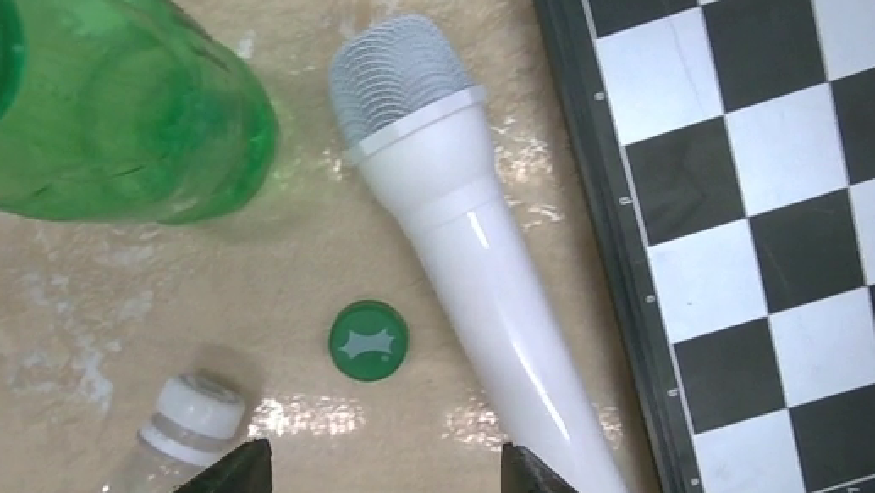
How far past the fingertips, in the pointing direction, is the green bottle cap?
83 millimetres

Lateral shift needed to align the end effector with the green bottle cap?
10 millimetres left

